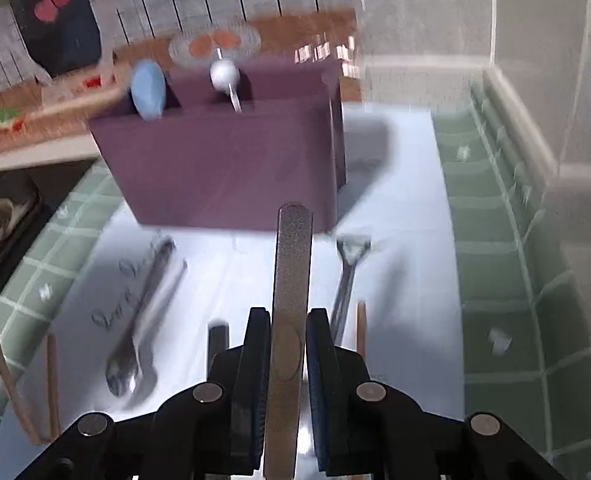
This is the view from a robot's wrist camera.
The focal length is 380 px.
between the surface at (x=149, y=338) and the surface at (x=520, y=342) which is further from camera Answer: the surface at (x=149, y=338)
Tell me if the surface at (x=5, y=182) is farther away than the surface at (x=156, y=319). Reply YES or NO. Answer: YES
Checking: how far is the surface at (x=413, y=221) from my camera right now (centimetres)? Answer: around 26.9 cm
